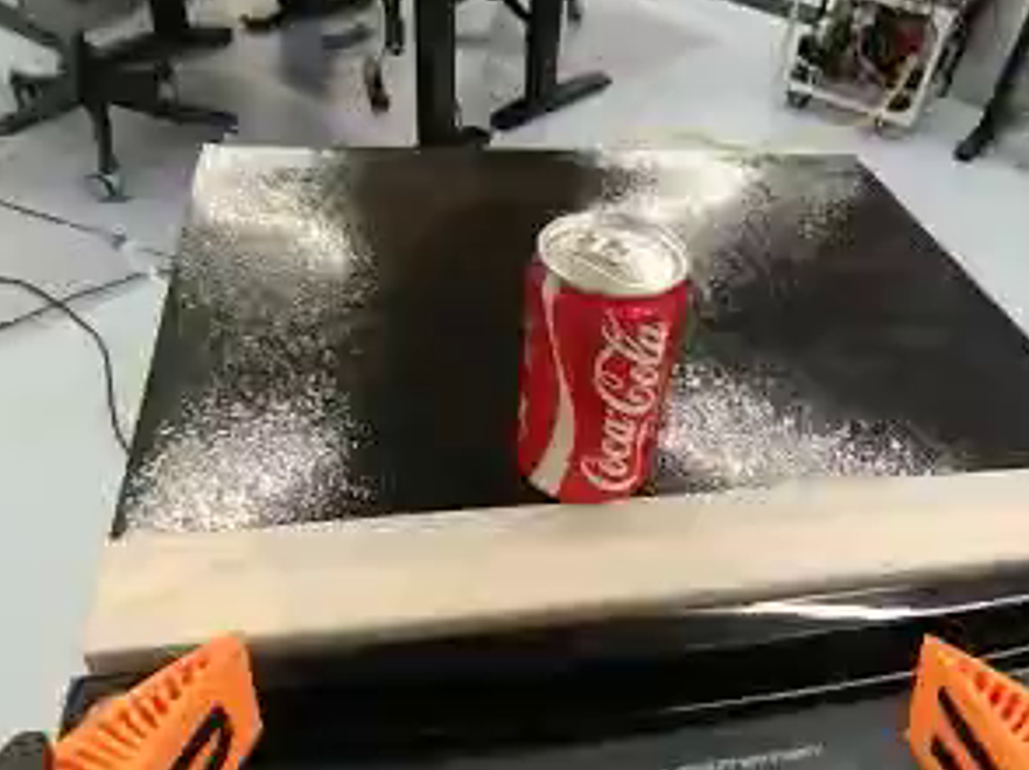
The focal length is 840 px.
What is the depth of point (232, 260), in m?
0.45
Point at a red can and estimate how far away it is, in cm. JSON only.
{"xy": [603, 292], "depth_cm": 27.8}
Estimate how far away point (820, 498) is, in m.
0.37
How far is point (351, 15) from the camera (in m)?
3.07
